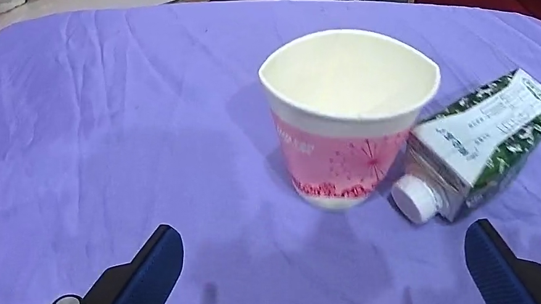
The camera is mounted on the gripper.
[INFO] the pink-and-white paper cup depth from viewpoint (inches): 6.9
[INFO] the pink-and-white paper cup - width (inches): 2.9
